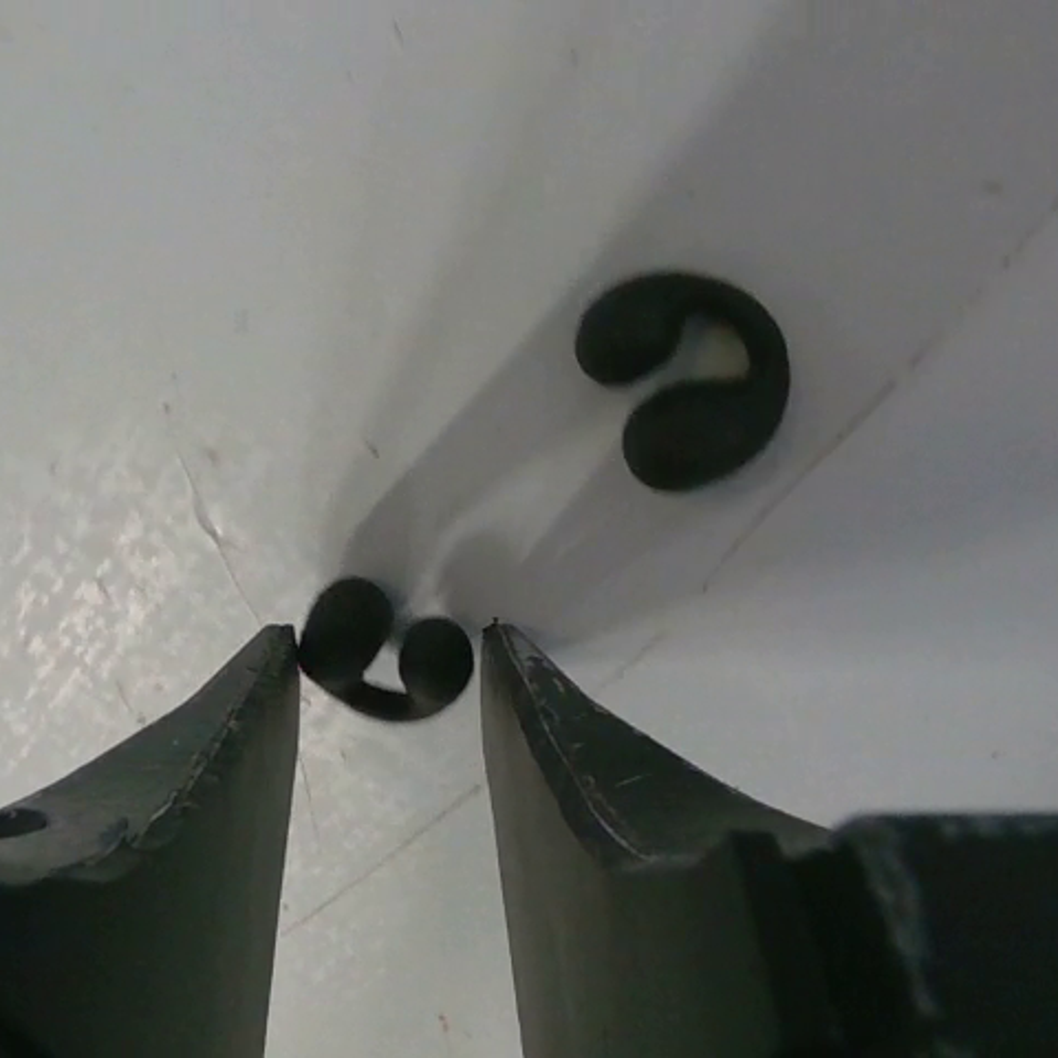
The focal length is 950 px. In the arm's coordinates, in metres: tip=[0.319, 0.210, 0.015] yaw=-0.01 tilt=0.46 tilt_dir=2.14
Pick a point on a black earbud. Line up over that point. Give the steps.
Black earbud: at (699, 428)
Where the gripper would land: (393, 635)
Error right in the image ≈ 0.041 m
Error up in the image ≈ 0.043 m
Image right, in the arm's axes = (cos(yaw), sin(yaw)) = (cos(-0.01), sin(-0.01)) = (1.000, -0.010)
Image up, in the arm's axes = (-sin(yaw), cos(yaw)) = (0.010, 1.000)
Move = error right · image right + error up · image up = 0.041 · (1.000, -0.010) + 0.043 · (0.010, 1.000) = (0.041, 0.043) m
Goal = tip + move = (0.319, 0.210) + (0.041, 0.043) = (0.360, 0.253) m
Distance to move = √(0.041² + 0.043²) = 0.059 m
Lined up to begin with (within 0.02 m)? 0.059 ≥ 0.02, so no
